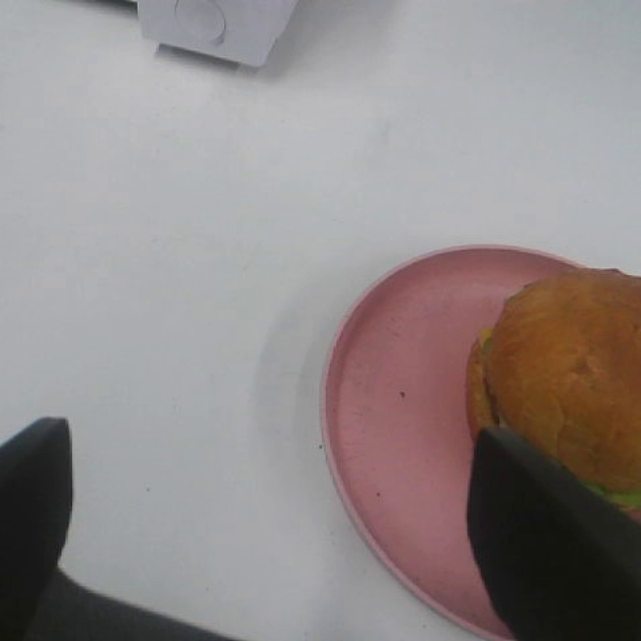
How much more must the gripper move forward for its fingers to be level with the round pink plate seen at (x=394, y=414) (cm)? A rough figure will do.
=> 20 cm
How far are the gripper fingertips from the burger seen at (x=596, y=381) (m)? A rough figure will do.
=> 0.19 m
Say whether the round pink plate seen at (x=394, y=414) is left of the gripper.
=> No
